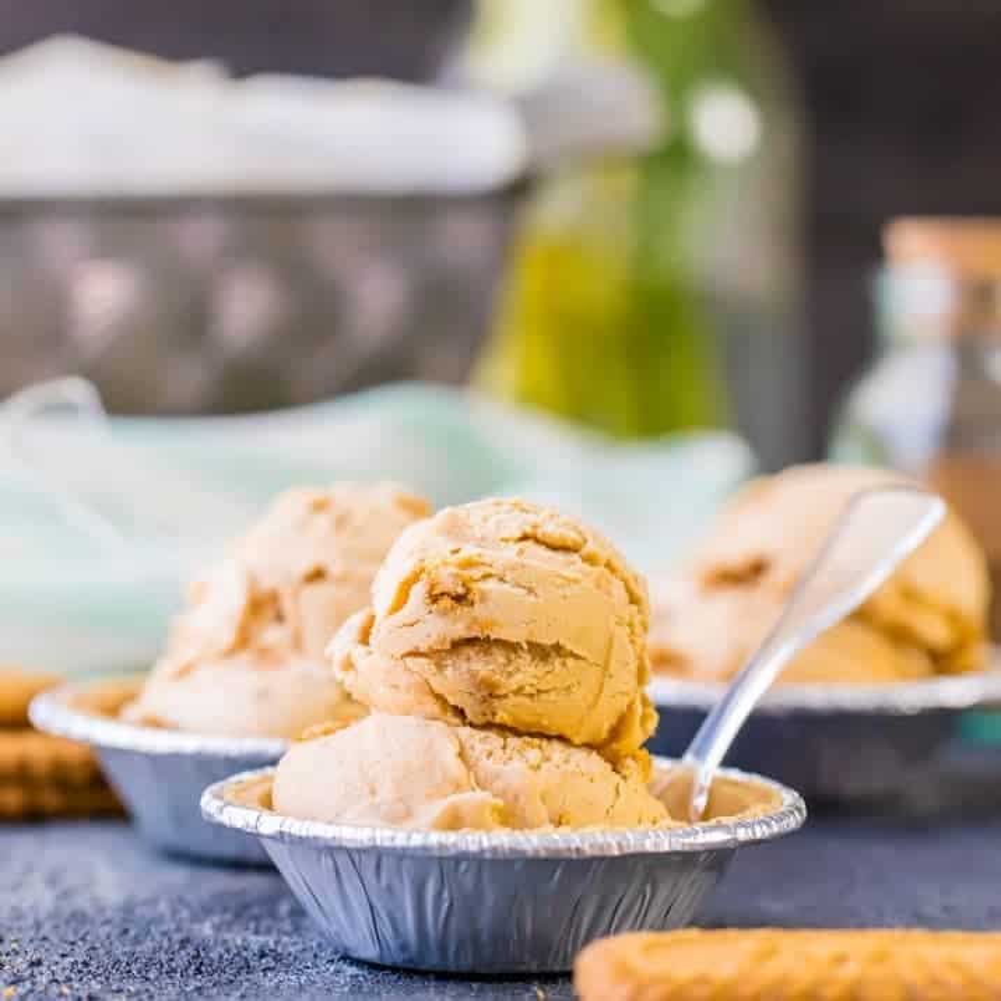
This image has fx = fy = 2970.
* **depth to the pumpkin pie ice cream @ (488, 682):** 49 cm
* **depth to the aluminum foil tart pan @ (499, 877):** 47 cm
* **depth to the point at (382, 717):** 50 cm
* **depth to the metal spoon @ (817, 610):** 59 cm
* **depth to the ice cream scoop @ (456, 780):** 48 cm
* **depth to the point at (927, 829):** 65 cm
